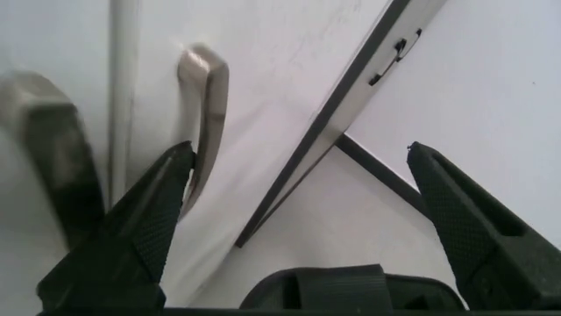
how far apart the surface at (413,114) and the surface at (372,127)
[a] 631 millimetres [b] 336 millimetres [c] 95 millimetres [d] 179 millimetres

[d]

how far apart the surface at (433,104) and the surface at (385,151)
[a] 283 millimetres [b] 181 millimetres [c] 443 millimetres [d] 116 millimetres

[a]

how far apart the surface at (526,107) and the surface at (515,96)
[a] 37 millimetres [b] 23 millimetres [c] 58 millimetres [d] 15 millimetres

[c]

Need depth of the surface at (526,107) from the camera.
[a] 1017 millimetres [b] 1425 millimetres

[a]

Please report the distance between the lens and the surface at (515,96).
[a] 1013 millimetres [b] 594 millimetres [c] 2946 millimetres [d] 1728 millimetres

[a]

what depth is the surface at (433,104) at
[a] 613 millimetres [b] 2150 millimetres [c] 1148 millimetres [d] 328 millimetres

[c]

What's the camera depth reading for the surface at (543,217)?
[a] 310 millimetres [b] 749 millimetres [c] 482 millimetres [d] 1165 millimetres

[d]

